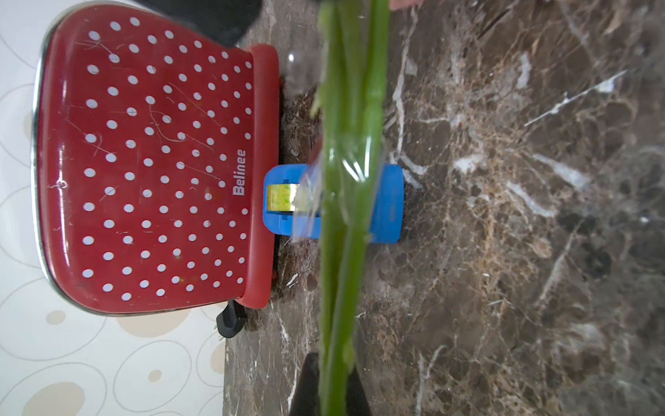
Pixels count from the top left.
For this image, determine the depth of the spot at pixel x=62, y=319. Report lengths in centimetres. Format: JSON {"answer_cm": 33.7}
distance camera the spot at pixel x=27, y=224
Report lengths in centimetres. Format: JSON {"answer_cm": 31.5}
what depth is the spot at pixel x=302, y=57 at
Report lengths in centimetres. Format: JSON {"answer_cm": 28.1}
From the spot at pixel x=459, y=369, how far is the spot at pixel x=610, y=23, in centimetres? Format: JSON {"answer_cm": 16.6}
